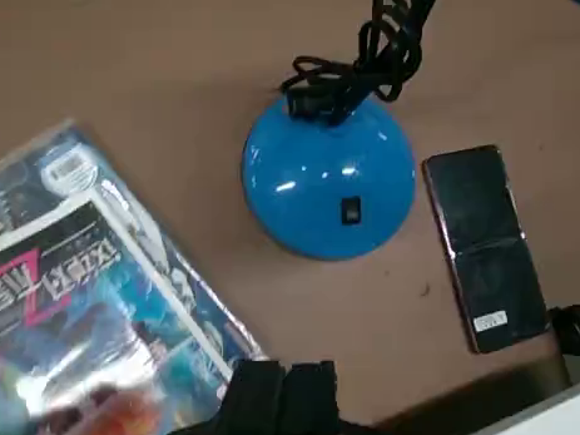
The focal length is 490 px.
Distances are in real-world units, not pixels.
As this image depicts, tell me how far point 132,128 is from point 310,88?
137mm

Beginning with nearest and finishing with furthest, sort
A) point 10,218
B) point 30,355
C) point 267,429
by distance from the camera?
point 267,429 < point 30,355 < point 10,218

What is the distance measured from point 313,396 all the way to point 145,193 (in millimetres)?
270

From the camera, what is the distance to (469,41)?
17.08 inches

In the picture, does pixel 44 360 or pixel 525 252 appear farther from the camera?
pixel 525 252

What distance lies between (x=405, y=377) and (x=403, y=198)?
0.14 metres

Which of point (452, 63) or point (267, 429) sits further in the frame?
point (452, 63)

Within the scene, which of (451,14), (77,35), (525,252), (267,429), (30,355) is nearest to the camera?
(267,429)

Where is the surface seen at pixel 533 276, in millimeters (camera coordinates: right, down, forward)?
(208, 50, 401)

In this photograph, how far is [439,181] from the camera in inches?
15.77

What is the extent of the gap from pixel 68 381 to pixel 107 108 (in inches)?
7.55

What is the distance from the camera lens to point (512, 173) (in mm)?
421

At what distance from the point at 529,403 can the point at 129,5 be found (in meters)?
0.45

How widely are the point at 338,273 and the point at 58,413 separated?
0.21m

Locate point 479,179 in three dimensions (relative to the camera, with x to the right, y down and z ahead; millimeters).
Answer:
(162, -32, 407)

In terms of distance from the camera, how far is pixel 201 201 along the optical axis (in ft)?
1.20

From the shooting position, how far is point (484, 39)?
17.23 inches

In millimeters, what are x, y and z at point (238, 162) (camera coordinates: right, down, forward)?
(-39, -42, 377)

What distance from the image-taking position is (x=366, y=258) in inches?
15.13

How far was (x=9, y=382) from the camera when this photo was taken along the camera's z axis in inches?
11.42

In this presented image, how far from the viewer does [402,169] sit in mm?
391

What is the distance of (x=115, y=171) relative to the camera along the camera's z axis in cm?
35.8

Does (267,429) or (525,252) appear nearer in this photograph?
(267,429)
